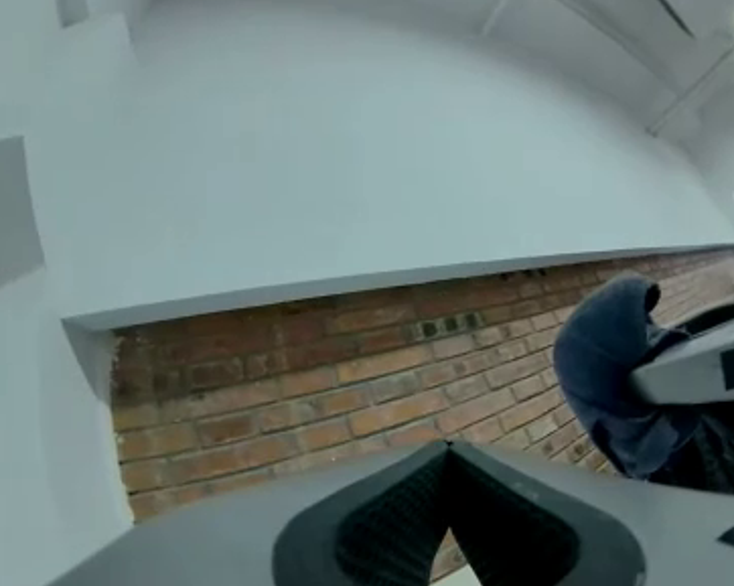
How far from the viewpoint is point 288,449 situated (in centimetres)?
60.7

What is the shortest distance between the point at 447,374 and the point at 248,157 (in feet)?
2.402

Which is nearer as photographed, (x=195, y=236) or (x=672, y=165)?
(x=195, y=236)

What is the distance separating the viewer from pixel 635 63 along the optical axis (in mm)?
1660

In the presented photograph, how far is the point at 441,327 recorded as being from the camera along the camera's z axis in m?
0.805

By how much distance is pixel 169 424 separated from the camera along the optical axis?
0.579m

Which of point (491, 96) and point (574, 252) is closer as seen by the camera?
point (574, 252)

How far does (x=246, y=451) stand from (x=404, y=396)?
36.6cm

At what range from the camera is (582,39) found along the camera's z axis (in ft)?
5.095

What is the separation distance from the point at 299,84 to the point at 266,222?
557 mm

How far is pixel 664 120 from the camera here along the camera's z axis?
2073mm

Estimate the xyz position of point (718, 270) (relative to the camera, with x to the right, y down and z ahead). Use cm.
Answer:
(304.9, -20.9, 160.5)

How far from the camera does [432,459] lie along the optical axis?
0.302ft

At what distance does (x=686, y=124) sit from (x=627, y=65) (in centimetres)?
166.0

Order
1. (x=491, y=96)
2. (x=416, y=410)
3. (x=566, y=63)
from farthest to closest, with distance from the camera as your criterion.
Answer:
1. (x=566, y=63)
2. (x=491, y=96)
3. (x=416, y=410)

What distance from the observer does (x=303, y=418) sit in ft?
2.101

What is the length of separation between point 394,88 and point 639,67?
272.0 cm

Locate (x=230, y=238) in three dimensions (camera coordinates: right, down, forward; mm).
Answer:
(-281, -110, 620)

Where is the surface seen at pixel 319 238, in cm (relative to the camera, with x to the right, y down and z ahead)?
(-10.4, -11.7, 66.5)

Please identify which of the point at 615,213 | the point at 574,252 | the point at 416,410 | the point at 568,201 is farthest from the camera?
the point at 615,213

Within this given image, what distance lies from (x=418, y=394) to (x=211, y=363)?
1.557 ft

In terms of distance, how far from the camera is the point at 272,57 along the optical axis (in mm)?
919

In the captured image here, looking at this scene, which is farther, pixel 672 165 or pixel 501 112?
pixel 672 165
